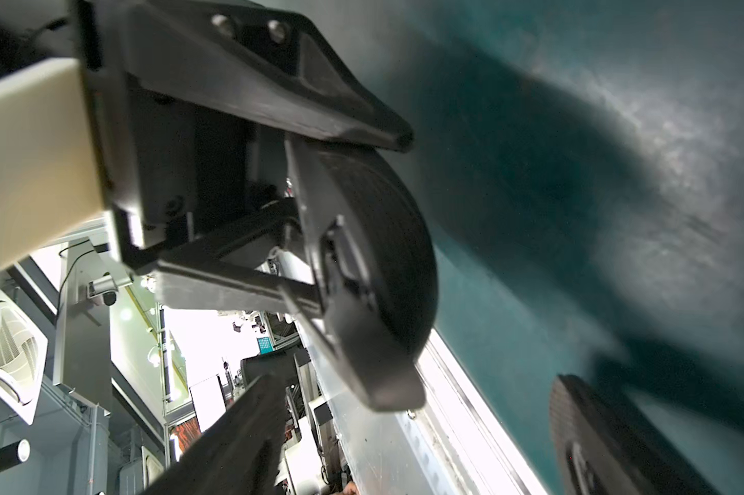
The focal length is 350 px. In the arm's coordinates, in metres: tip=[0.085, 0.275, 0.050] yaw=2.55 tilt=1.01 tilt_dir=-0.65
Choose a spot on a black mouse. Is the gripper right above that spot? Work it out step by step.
Black mouse: at (376, 272)
Going straight down, the gripper lands at: (521, 333)
Offset right in the image ≈ -0.002 m
Offset up in the image ≈ 0.041 m
Image right, in the arm's axes = (cos(yaw), sin(yaw)) = (cos(2.55), sin(2.55)) = (-0.830, 0.558)
Image up, in the arm's axes = (-sin(yaw), cos(yaw)) = (-0.558, -0.830)
Move = offset right × image right + offset up × image up = -0.002 × (-0.830, 0.558) + 0.041 × (-0.558, -0.830) = (-0.021, -0.035) m
Goal = tip + move = (0.085, 0.275) + (-0.021, -0.035) = (0.064, 0.240) m
Distance to move = √((-0.021)² + (-0.035)²) = 0.041 m
Lined up (within 0.02 m)? 0.041 ≥ 0.02, so no
